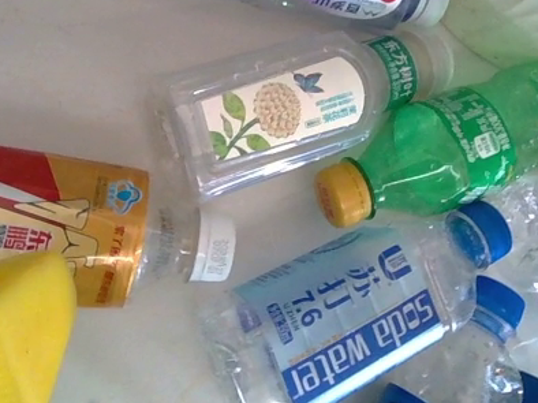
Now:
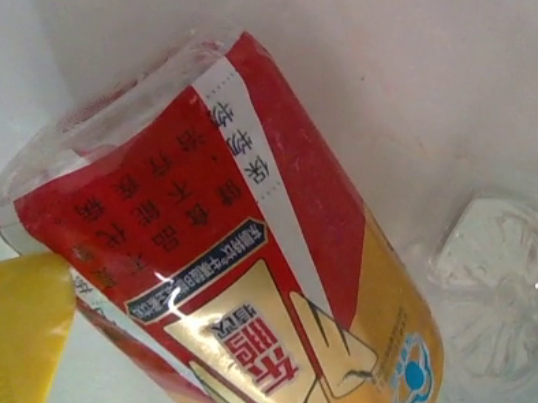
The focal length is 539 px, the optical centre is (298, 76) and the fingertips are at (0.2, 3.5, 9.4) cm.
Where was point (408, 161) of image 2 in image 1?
[120, 125]
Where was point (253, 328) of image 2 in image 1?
[11, 232]
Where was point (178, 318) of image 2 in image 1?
out of view
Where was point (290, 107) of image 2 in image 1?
out of view
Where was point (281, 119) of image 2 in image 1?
out of view
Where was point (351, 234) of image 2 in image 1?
[36, 166]
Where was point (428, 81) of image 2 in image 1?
[97, 78]
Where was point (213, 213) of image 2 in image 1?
out of view
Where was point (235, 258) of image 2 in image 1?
out of view
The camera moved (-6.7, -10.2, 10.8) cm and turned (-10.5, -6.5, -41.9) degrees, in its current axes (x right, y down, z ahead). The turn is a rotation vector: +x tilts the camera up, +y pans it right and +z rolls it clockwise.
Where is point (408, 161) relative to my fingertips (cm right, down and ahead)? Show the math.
Match in image 1: (120, 125)
Lens distortion: small
With the camera's turn undone = (120, 125) rotated by (10.5, 6.5, 41.9) degrees = (225, -75)
Shift in y = -75 - 161 = -236 px
Pixels from centre = -75 - 76 = -151 px
Depth = (focal length * move down - pixels from centre * move ahead) / shift = (539 * (-10.2) - (-151) * 10.8) / (-236) = (-5497.8 - (-1630.8)) / (-236) = -3867 / (-236) = 16.4 cm
Right of the camera = (x - centre x) * depth / focal length = (408 - 298) * 16.4 / 539 = 3.3 cm
Down from the camera = (y - centre y) * depth / focal length = (161 - 76) * 16.4 / 539 = 2.6 cm
From the fingertips = (right, down, depth) - fingertips = (3.3, 2.6, 16.4) - (0.2, 3.5, 9.4) = (3.1, -0.9, 7.0) cm
If I closed now, would that point be between the fingertips? no
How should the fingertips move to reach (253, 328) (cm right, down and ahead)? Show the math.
Match in image 1: (11, 232)
Lens distortion: small
With the camera's turn undone = (11, 232) rotated by (10.5, 6.5, 41.9) degrees = (86, -63)
Shift in y = -63 - 328 = -391 px
Pixels from centre = -63 - 76 = -139 px
Depth = (focal length * move down - pixels from centre * move ahead) / shift = (539 * (-10.2) - (-139) * 10.8) / (-391) = (-5497.8 - (-1501.2)) / (-391) = -3996.6 / (-391) = 10.2 cm
Right of the camera = (x - centre x) * depth / focal length = (253 - 298) * 10.2 / 539 = -0.9 cm
Down from the camera = (y - centre y) * depth / focal length = (328 - 76) * 10.2 / 539 = 4.8 cm
From the fingertips = (right, down, depth) - fingertips = (-0.9, 4.8, 10.2) - (0.2, 3.5, 9.4) = (-1.1, 1.3, 0.8) cm
If I closed now, would that point be between the fingertips? maybe
